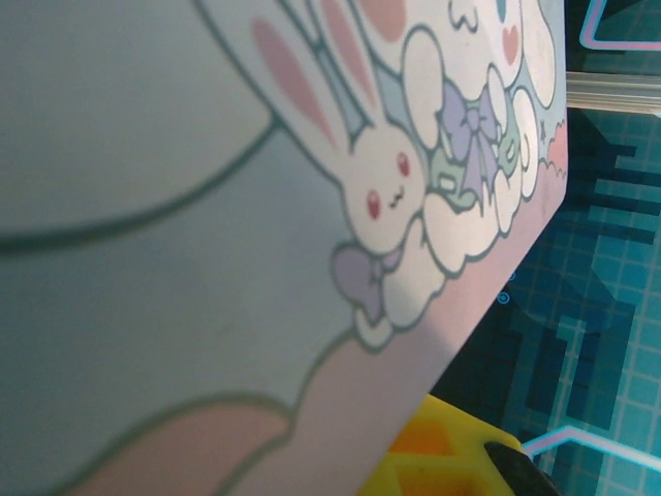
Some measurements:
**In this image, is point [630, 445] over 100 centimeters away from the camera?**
no

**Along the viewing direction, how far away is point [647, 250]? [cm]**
56.8 centimeters

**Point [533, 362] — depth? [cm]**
58.7 centimeters

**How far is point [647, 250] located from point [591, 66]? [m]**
0.287 meters

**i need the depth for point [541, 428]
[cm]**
56.4 centimeters

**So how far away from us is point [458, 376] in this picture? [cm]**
61.9 centimeters

